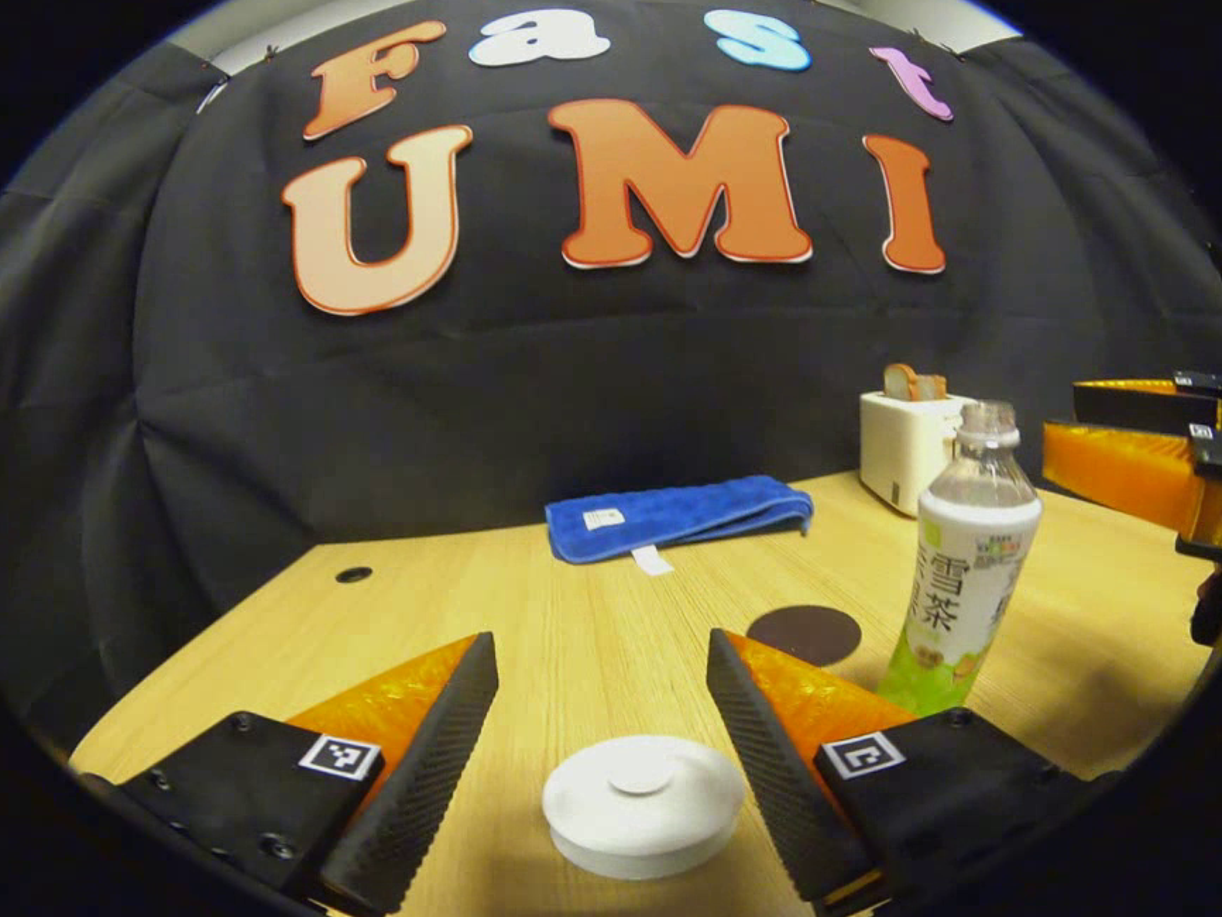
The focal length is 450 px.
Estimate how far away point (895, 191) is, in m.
0.50
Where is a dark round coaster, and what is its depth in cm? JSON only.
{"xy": [812, 631], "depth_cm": 32.7}
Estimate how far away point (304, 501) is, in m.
0.62
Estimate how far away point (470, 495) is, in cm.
67.2
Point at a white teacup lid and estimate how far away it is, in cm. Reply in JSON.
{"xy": [642, 793], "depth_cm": 13.5}
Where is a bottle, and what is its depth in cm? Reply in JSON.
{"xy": [981, 504], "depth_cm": 13.2}
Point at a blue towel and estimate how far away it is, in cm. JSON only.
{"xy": [599, 525], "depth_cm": 61.4}
